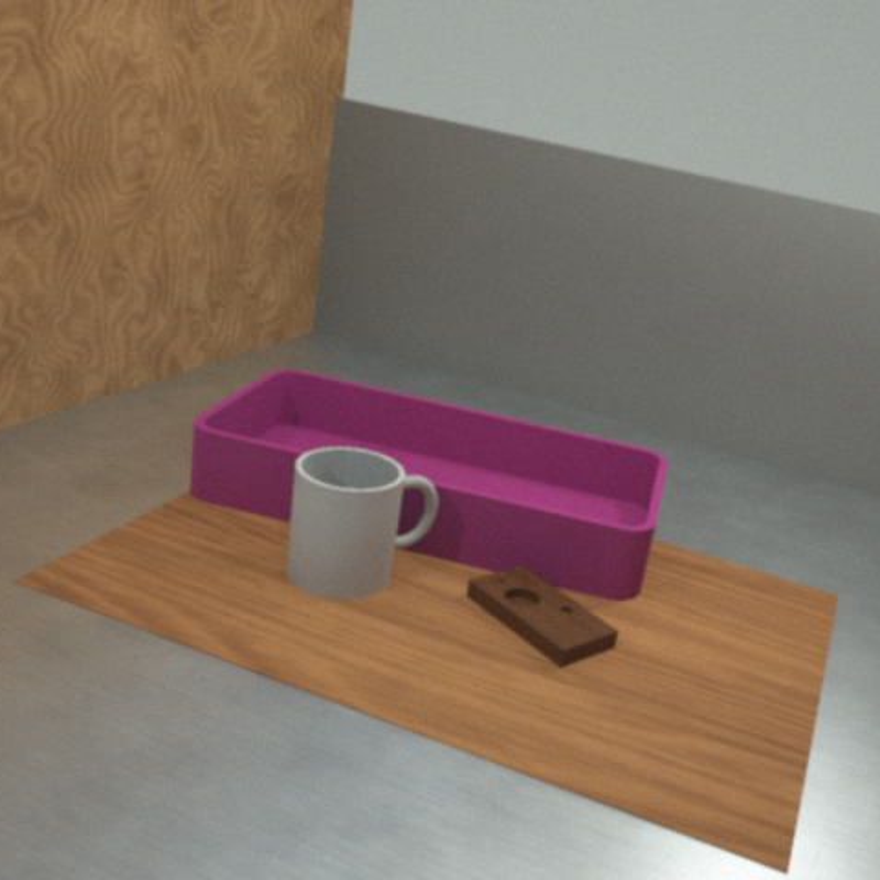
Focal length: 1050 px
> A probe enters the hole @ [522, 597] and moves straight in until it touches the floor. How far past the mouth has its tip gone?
9 mm.
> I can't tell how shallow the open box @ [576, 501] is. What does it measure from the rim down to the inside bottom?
58 mm.
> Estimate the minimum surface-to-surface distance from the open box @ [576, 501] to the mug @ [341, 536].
6 mm.
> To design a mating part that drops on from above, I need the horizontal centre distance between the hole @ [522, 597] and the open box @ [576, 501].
198 mm.
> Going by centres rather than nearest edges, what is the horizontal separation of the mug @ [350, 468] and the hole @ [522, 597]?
150 mm.
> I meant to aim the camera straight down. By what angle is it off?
69 deg.
